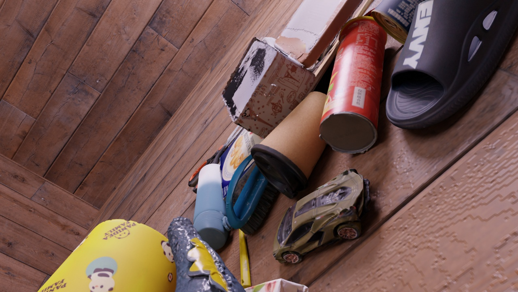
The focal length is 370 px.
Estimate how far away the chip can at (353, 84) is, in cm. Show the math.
Edge pixels: (360, 16), (346, 153)
Actual size parallel to the image plane ≈ 18.7 cm
Size in pixels = √((360 − 346)² + (153 − 16)²) = 138 px
Depth = focal length × actual size ÷ size in pixels = 370 × 18.7 ÷ 138 = 50.1 cm
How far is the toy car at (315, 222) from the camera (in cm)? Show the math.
Edge pixels: (272, 253), (369, 192)
Actual size parallel to the image plane ≈ 12.9 cm
Size in pixels = √((369 − 272)² + (253 − 192)²) = 115 px
Depth = focal length × actual size ÷ size in pixels = 370 × 12.9 ÷ 115 = 41.5 cm
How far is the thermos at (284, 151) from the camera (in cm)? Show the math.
Edge pixels: (255, 162), (326, 95)
Actual size parallel to the image plane ≈ 13.9 cm
Size in pixels = √((326 − 255)² + (162 − 95)²) = 98 px
Depth = focal length × actual size ÷ size in pixels = 370 × 13.9 ÷ 98 = 52.5 cm
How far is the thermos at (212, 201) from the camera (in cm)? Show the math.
Edge pixels: (205, 165), (215, 250)
Actual size parallel to the image plane ≈ 16.1 cm
Size in pixels = √((215 − 205)² + (250 − 165)²) = 86 px
Depth = focal length × actual size ÷ size in pixels = 370 × 16.1 ÷ 86 = 69.3 cm
